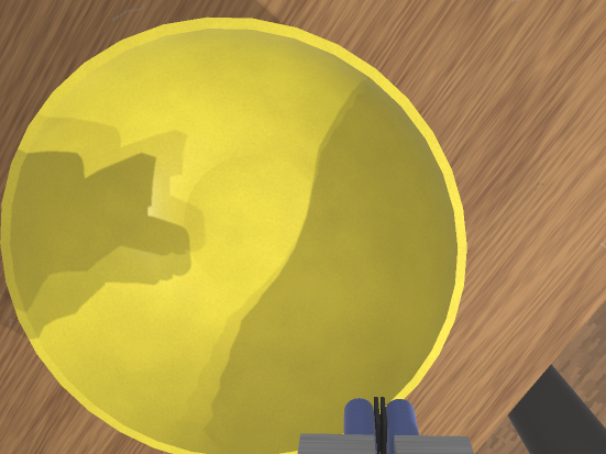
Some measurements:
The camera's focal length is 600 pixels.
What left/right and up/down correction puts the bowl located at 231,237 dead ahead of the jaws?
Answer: 57 mm to the left, 39 mm up
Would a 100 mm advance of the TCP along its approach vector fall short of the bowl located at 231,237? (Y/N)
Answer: N
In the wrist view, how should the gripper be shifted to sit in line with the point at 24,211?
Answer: 113 mm to the left, 59 mm up
